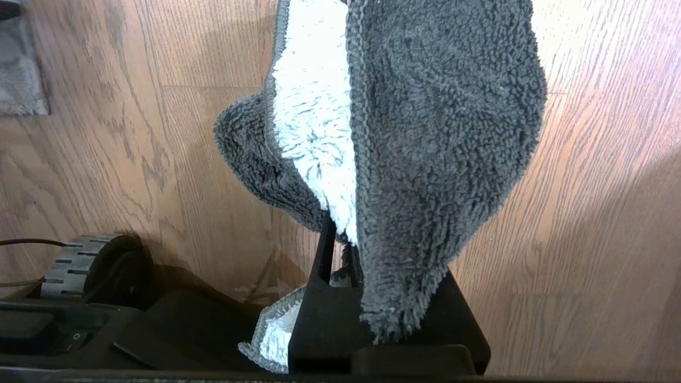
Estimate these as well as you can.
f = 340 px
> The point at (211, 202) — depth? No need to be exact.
The point at (211, 202) sits about 49 cm away.
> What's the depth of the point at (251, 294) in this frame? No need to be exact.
55 cm, roughly.
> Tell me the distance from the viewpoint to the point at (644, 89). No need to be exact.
About 43 cm from the camera.
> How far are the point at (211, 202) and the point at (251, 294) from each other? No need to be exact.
My estimate is 16 cm.
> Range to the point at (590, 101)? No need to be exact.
About 43 cm from the camera.
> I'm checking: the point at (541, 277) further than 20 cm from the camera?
Yes.
